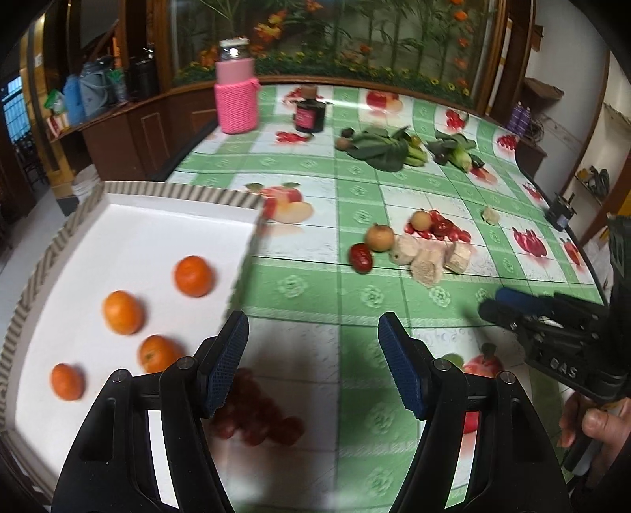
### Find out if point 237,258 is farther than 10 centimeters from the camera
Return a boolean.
true

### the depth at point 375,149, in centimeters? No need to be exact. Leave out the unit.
34

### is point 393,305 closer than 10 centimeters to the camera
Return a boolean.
false

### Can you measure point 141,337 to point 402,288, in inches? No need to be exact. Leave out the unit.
9

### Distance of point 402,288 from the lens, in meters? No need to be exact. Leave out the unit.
0.21

